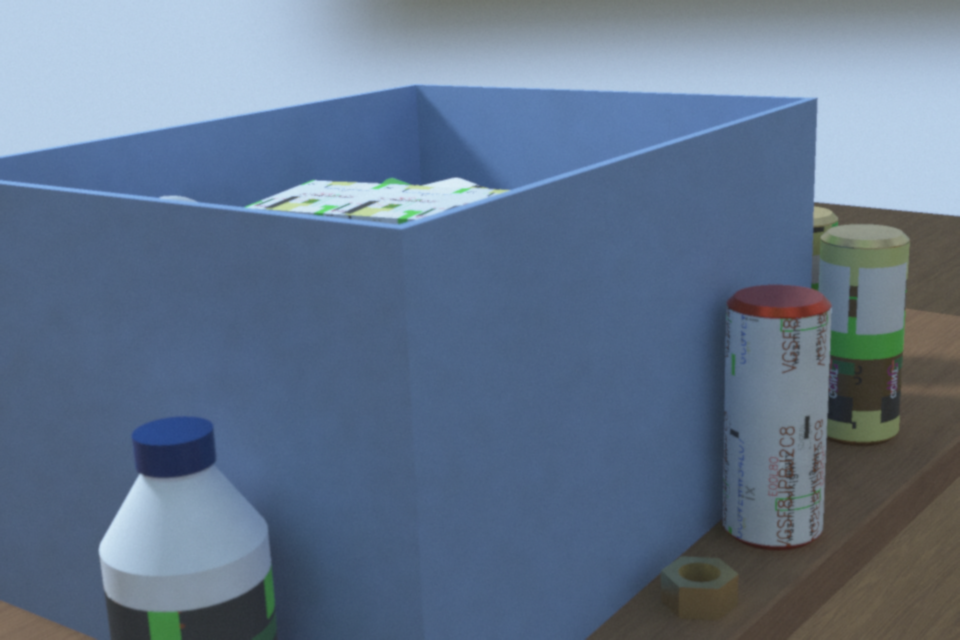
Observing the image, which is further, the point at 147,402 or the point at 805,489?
the point at 805,489

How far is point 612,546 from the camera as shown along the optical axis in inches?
24.19

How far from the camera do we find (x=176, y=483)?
18.65 inches

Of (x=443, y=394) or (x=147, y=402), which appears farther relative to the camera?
(x=147, y=402)

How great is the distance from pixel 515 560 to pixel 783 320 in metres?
0.20

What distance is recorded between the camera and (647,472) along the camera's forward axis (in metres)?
0.64

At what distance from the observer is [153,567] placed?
0.47 metres

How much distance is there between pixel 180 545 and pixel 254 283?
4.04 inches

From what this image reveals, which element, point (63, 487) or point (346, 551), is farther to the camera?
point (63, 487)

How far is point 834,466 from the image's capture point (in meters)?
0.79

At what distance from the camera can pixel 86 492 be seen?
595mm

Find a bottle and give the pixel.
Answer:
[186, 545]

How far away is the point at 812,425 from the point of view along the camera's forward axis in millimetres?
663

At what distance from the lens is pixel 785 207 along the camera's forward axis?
2.434 feet

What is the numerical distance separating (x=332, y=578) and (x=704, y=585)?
19.5 cm

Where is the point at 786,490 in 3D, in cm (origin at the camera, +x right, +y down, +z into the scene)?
(15.9, 8.8, 66.9)

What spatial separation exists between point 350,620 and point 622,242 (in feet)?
0.68

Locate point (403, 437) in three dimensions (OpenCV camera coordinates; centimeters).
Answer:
(-2.8, 4.3, 47.2)
